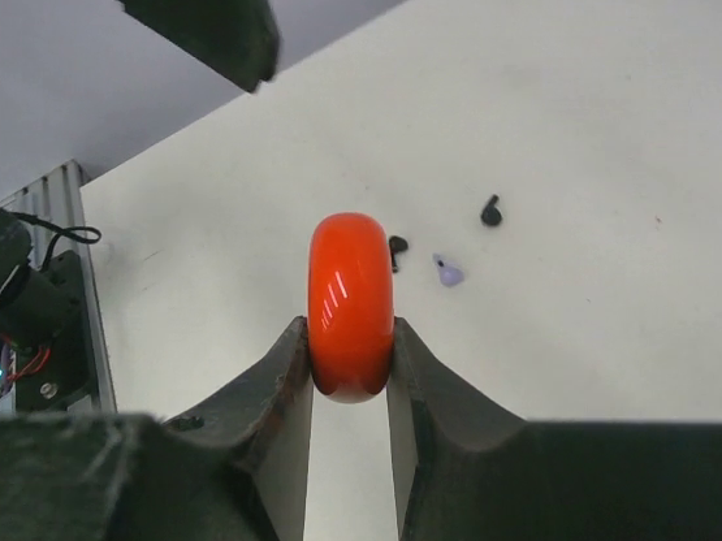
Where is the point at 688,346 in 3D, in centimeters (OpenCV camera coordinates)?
(19.2, 4.5, 29.6)

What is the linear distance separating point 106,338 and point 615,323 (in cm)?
41.0

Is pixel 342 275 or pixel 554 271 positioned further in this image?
pixel 554 271

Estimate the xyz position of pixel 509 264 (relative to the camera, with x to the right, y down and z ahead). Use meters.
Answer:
(0.108, -0.004, 0.369)

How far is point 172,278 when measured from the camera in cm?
46.9

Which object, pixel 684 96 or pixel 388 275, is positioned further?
pixel 684 96

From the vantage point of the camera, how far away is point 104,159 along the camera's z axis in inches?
28.04

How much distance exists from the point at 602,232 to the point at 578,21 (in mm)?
297

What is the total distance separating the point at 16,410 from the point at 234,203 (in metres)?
0.263

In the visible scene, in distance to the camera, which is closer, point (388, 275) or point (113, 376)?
point (388, 275)

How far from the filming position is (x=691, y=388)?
0.924 ft

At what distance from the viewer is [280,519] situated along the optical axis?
0.250ft

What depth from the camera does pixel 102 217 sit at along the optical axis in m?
0.573

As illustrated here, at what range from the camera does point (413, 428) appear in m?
0.085

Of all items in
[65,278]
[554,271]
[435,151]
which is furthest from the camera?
[65,278]

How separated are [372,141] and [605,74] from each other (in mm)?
225

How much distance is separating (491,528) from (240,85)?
0.409ft

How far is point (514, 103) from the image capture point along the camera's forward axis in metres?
0.480

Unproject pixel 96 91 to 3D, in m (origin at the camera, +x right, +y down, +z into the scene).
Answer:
(-0.347, -0.235, 0.655)

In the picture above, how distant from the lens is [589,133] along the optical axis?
426mm

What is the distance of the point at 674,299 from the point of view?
316 millimetres

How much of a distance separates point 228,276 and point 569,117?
33.3 centimetres

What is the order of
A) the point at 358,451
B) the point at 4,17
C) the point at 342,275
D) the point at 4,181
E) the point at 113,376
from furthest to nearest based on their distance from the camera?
the point at 4,181 > the point at 4,17 > the point at 113,376 > the point at 358,451 > the point at 342,275
